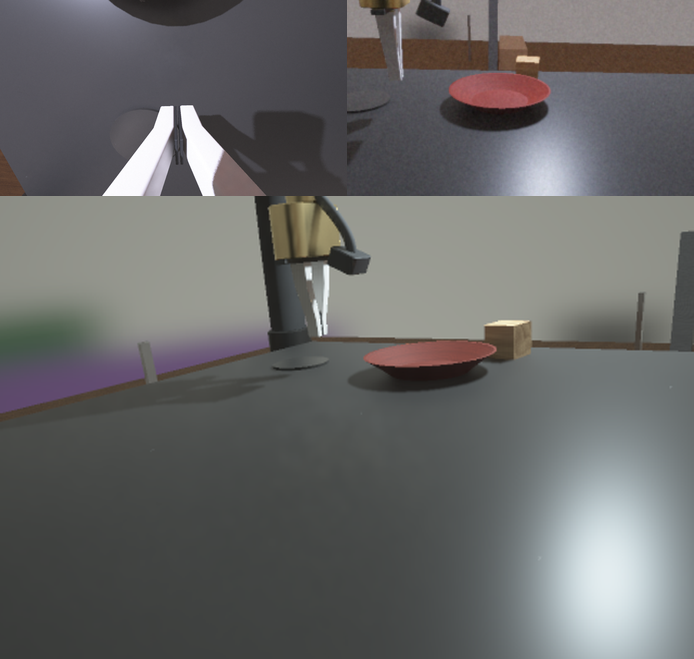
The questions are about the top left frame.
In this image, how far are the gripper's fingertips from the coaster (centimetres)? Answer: 8.4 centimetres
